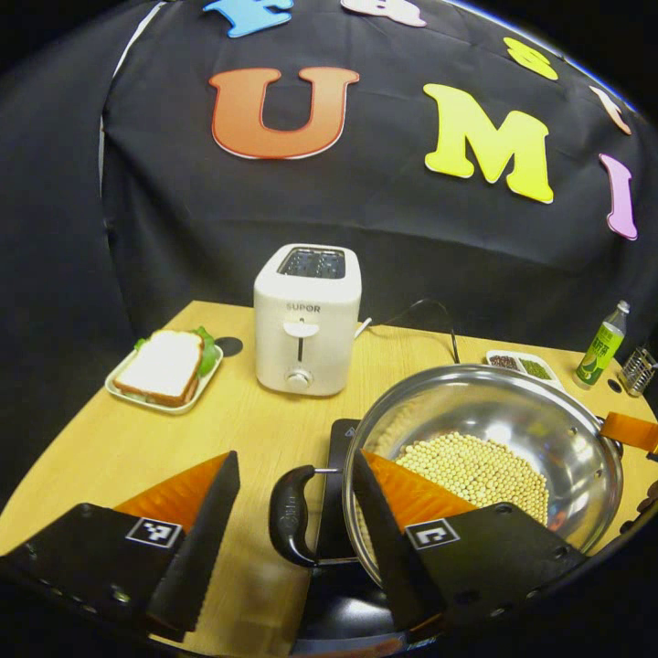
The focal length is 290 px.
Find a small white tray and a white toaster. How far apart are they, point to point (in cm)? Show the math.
Small white tray: pixel (203, 380), depth ≈ 34.8 cm
White toaster: pixel (309, 277), depth ≈ 31.1 cm
Gap in the image plane ≈ 19.0 cm
Depth gap = 34.8 − 31.1 = 3.7 cm
Total distance = √(gap in the image plane² + depth gap²) = √(19.0² + 3.7²) = 19.4 cm
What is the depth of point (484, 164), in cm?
42.0
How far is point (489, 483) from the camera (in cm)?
16.3
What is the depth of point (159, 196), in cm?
47.7
